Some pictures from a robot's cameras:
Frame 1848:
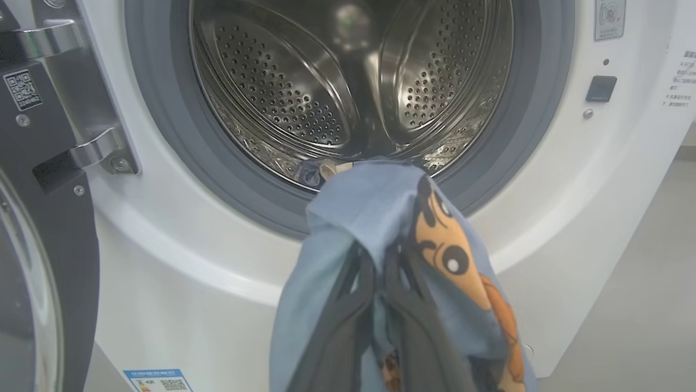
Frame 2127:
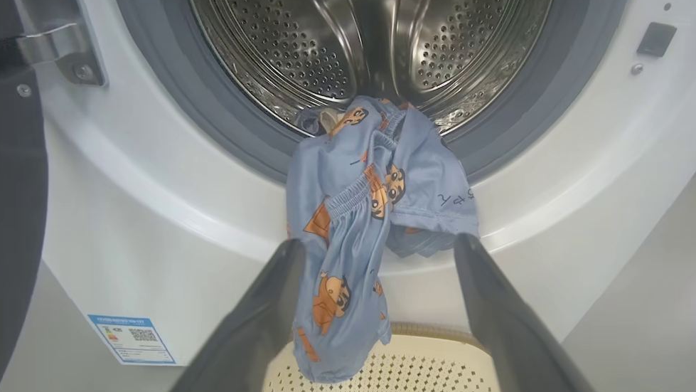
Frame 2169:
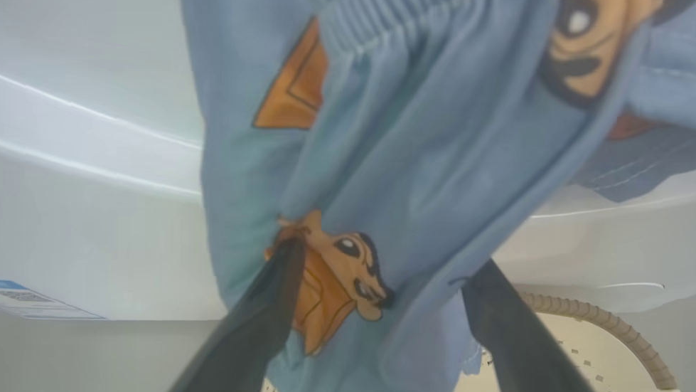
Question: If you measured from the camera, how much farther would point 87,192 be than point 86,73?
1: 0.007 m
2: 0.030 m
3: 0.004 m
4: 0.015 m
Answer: 2: 0.030 m

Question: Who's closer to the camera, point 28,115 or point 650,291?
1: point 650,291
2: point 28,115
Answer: 2: point 28,115

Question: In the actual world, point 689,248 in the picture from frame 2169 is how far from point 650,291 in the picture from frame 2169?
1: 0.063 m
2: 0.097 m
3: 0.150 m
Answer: 2: 0.097 m

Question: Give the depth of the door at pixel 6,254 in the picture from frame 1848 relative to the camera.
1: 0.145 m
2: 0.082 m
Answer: 1: 0.145 m

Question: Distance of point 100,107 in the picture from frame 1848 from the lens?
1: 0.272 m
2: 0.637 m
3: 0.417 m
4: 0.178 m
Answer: 1: 0.272 m

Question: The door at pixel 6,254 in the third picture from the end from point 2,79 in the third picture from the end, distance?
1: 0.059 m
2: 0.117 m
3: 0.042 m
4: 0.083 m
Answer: 2: 0.117 m

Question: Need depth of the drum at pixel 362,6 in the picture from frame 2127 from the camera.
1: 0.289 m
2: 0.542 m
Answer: 2: 0.542 m

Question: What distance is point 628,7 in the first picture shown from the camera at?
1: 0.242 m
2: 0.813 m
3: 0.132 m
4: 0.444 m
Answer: 1: 0.242 m

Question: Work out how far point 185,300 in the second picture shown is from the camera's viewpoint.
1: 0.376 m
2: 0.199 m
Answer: 1: 0.376 m

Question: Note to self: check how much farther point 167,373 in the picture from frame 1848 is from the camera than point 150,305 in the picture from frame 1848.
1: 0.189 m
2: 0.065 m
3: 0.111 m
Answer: 2: 0.065 m

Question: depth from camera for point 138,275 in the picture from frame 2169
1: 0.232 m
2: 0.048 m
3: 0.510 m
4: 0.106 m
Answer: 1: 0.232 m

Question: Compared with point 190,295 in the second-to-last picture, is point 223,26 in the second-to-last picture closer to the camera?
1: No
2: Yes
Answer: 1: No

